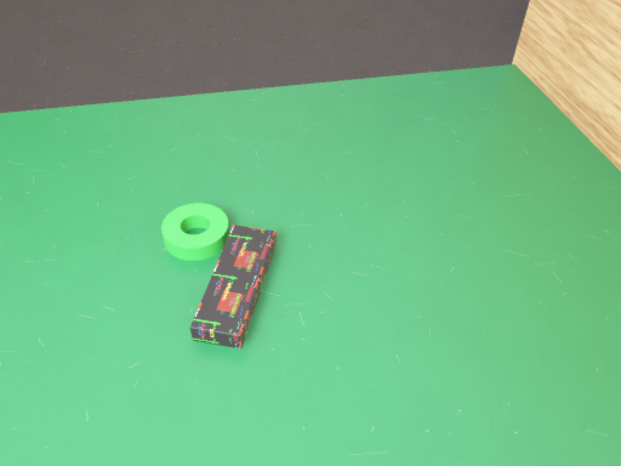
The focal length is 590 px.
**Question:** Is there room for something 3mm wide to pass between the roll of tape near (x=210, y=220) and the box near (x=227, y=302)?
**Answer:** Yes.

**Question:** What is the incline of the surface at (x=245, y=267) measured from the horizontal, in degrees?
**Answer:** Approx. 0 deg.

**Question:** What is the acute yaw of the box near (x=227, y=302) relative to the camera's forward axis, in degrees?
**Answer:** Approx. 10 deg.

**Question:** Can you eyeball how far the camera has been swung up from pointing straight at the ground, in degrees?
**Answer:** Approx. 46 deg.

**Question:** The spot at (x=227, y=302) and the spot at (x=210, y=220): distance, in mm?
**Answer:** Approx. 122mm.

